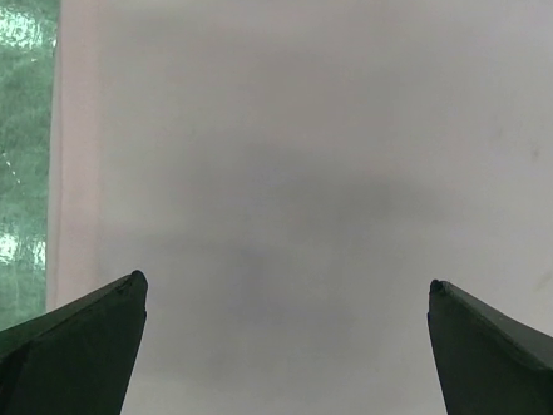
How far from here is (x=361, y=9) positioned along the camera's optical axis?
0.819 feet

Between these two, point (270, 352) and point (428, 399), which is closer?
point (270, 352)

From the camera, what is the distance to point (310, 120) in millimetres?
254

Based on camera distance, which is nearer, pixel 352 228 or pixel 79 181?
pixel 79 181

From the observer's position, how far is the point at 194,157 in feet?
0.807

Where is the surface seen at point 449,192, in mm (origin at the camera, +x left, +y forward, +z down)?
(-99, 276, -9)

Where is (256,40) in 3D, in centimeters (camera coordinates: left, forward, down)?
(0.9, 24.3, -8.1)

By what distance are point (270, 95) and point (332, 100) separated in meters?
0.033

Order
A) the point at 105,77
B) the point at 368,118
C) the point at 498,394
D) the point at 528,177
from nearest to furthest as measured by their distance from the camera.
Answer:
1. the point at 498,394
2. the point at 105,77
3. the point at 368,118
4. the point at 528,177

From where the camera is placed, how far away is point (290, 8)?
0.797 ft

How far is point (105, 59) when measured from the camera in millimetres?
231

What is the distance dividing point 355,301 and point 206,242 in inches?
3.58

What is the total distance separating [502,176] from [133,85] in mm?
207

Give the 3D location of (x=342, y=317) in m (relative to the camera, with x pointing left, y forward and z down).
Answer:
(-0.038, 0.276, 0.063)

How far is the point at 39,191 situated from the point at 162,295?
0.076 m

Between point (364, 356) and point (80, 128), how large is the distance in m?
0.195

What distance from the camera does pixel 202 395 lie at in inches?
10.54

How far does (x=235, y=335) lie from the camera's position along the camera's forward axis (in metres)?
0.265

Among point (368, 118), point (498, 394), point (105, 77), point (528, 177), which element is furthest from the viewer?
point (528, 177)

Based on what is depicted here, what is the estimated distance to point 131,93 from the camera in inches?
9.27

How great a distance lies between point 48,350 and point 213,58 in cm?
17.6

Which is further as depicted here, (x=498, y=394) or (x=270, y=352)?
(x=270, y=352)

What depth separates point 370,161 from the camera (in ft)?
0.866
